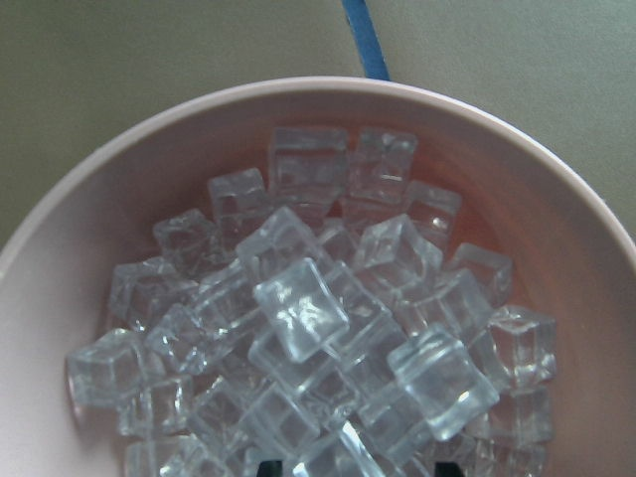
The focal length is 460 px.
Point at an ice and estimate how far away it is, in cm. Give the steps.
Position in the image: (109, 370)
Edge pixels: (95, 342), (127, 400)
Span in the image = √((127 - 95)² + (400 - 342)²) = 66 px
Real span ≈ 2.3 cm
Distance = focal length × real span / span in the image = 460 × 2.3 / 66 = 16.0 cm
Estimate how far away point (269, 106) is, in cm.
12.5
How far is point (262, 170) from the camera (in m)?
0.166
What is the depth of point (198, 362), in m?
0.169
